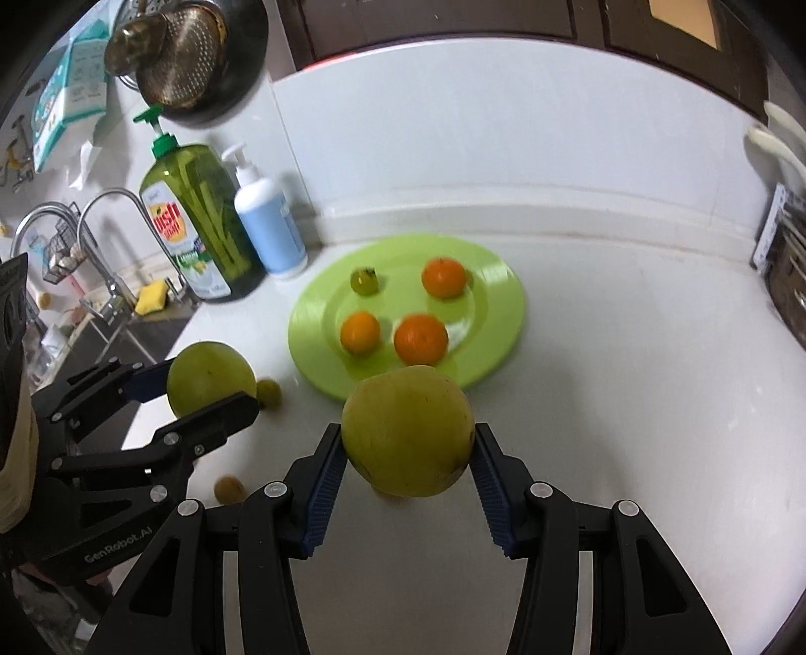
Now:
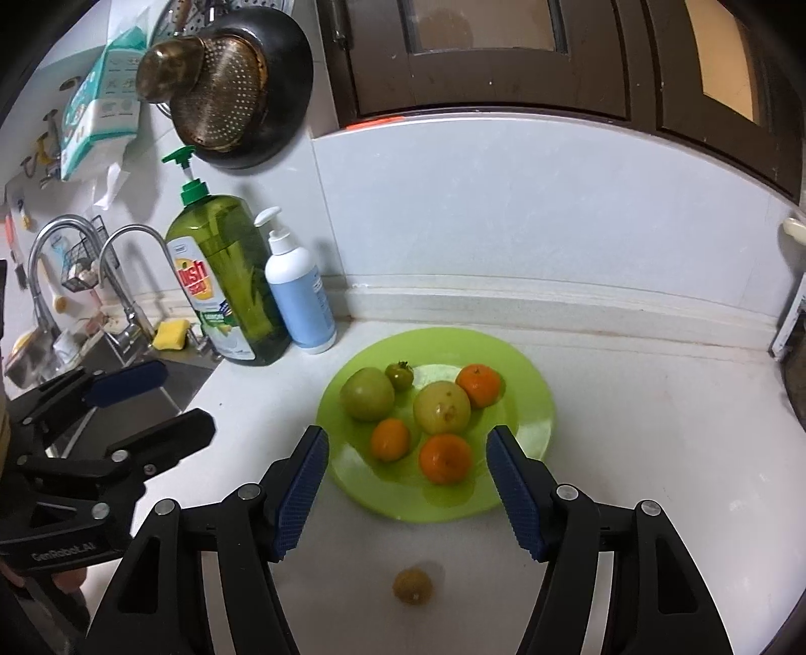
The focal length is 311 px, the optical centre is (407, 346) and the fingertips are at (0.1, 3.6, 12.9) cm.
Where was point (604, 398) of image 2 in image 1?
[577, 294]
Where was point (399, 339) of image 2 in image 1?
[366, 252]
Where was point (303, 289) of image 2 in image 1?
[271, 216]
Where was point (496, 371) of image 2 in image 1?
[461, 263]
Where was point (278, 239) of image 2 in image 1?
[245, 171]
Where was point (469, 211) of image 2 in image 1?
[423, 127]
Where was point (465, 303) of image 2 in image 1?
[428, 214]
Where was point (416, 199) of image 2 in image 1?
[372, 122]
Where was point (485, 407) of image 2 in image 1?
[454, 299]
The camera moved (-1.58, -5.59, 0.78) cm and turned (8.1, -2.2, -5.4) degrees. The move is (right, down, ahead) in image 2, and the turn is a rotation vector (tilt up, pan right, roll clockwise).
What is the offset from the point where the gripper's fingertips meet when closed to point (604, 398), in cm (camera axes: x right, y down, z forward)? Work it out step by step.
In image 1: (577, 294)
Lens distortion: too large to triangulate
Depth ≈ 27.3 cm
Right of the camera ≈ 20.5 cm
Down from the camera ≈ 5.4 cm
Offset = (right, down, depth) − fingertips = (20.5, 5.4, 27.3) − (0.1, 3.6, 12.9) = (20.4, 1.8, 14.4) cm
Would closing now pinch that exact spot? no
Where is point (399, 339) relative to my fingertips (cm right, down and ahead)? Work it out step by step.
In image 1: (366, 252)
Lens distortion: too large to triangulate
Depth ≈ 35.6 cm
Right of the camera = (x − centre x) × depth ÷ focal length = (399 − 407) × 35.6 ÷ 311 = -0.9 cm
Down from the camera = (y − centre y) × depth ÷ focal length = (339 − 346) × 35.6 ÷ 311 = -0.8 cm
Offset = (right, down, depth) − fingertips = (-0.9, -0.8, 35.6) − (0.1, 3.6, 12.9) = (-1.0, -4.4, 22.7) cm
Would closing now pinch that exact spot? no
